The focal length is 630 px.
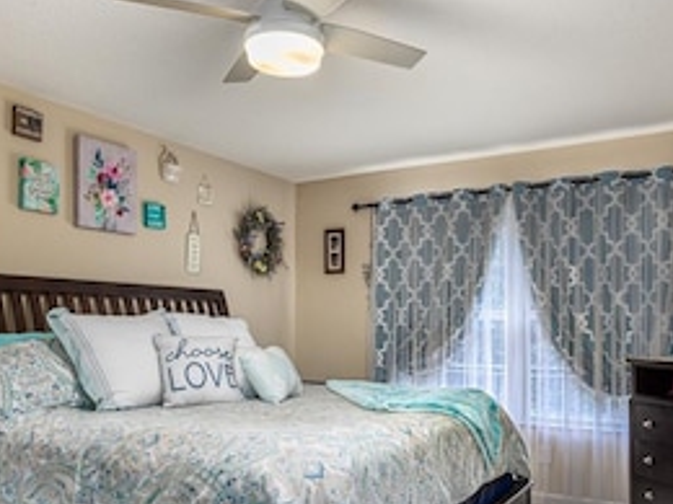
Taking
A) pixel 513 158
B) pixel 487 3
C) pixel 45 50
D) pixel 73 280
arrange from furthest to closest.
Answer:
pixel 513 158
pixel 73 280
pixel 45 50
pixel 487 3

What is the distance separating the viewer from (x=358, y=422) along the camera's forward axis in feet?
8.13

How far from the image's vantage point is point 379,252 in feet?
16.2

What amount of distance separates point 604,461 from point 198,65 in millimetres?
3400

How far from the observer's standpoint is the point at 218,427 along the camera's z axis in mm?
2298

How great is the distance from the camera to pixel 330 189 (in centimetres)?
533

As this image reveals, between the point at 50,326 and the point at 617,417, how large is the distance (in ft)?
11.2

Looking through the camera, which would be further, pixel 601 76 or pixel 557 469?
pixel 557 469

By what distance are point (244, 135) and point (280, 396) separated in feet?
6.08

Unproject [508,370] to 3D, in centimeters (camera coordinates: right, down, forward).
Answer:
(122, 86, 438)

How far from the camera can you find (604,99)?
11.7 ft

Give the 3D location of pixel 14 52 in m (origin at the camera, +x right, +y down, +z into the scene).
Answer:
(-1.47, -0.89, 3.04)

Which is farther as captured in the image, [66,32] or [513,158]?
[513,158]

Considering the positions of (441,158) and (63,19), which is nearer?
(63,19)

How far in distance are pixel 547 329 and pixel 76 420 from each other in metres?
3.02

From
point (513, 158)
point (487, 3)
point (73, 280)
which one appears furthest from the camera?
point (513, 158)

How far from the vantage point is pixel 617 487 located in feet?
12.9

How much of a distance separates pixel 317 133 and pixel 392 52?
1.82 m

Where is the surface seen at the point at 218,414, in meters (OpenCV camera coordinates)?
(-0.50, 0.72, 2.68)

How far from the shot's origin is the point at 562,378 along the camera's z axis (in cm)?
419

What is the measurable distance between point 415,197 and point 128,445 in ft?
10.4

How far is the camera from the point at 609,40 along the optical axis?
2.85 metres

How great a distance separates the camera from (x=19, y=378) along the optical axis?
2.67 meters
